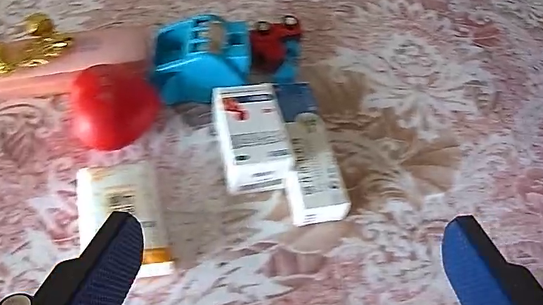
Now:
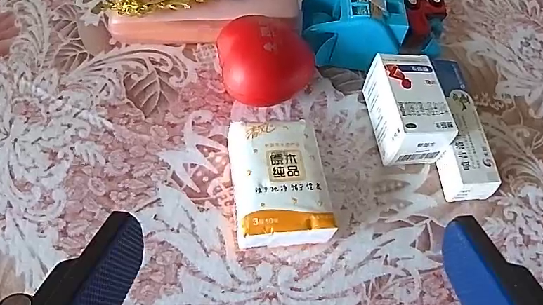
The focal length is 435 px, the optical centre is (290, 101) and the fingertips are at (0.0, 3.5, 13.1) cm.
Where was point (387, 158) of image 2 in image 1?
[231, 189]
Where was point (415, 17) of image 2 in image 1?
[266, 43]
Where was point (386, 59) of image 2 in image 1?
[224, 93]
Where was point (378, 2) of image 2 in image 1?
[218, 36]
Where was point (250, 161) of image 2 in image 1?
[93, 204]
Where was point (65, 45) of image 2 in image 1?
out of view
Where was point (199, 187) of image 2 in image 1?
[61, 229]
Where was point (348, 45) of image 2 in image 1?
[194, 81]
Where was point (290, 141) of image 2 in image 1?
[127, 182]
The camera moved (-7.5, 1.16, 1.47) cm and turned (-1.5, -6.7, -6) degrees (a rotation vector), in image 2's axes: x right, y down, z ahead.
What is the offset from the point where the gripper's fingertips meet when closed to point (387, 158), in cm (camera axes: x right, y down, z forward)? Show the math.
Same point in image 1: (231, 189)
Lens distortion: small
Without the rotation = (231, 189) rotated by (1.5, 6.7, 6) degrees = (274, 172)
Shift in x = 274 − 387 = -113 px
Pixels from centre = 274 − 290 = -16 px
Depth = (focal length × move right − pixels from centre × move ahead) / shift = (435 × (-7.5) − (-16) × 1.47) / (-113) = (-3262.5 − (-23.52)) / (-113) = -3238.98 / (-113) = 28.7 cm
Right of the camera ≈ 6.5 cm
Down from the camera ≈ 3.9 cm
Offset = (right, down, depth) − fingertips = (6.5, 3.9, 28.7) − (0.0, 3.5, 13.1) = (6.5, 0.4, 15.6) cm
Is that point where the fingertips would close? no
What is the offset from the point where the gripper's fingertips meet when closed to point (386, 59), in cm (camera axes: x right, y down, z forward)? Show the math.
Same point in image 1: (224, 93)
Lens distortion: small
Without the rotation = (224, 93) rotated by (1.5, 6.7, 6) degrees = (277, 78)
Shift in x = 277 − 386 = -109 px
Pixels from centre = 277 − 290 = -13 px
Depth = (focal length × move right − pixels from centre × move ahead) / shift = (435 × (-7.5) − (-13) × 1.47) / (-109) = (-3262.5 − (-19.11)) / (-109) = -3243.39 / (-109) = 29.8 cm
Right of the camera ≈ 6.7 cm
Down from the camera ≈ -3.0 cm
Offset = (right, down, depth) − fingertips = (6.7, -3.0, 29.8) − (0.0, 3.5, 13.1) = (6.7, -6.5, 16.7) cm
Is that point where the fingertips would close? no
